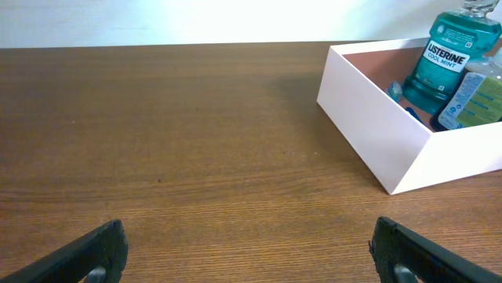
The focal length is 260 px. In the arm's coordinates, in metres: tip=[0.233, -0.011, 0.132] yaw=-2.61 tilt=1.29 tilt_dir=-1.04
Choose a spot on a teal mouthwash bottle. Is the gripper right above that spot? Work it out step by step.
Teal mouthwash bottle: at (466, 32)
Spot straight below the gripper: below the image
Gap right in the image: about 0.271 m
Gap up in the image: about 0.285 m
Image right, in the arm's axes = (cos(yaw), sin(yaw)) = (cos(-2.61), sin(-2.61)) = (-0.862, -0.507)
Image up, in the arm's axes = (-sin(yaw), cos(yaw)) = (0.507, -0.862)
Move = gap right * image right + gap up * image up = 0.271 * (-0.862, -0.507) + 0.285 * (0.507, -0.862) = (-0.089, -0.383) m
Goal = tip + move = (0.233, -0.011) + (-0.089, -0.383) = (0.144, -0.394) m
Length of the move = sqrt((-0.089)^2 + (-0.383)^2) = 0.393 m
Lined up (within 0.02 m)? 0.393 >= 0.02, so no
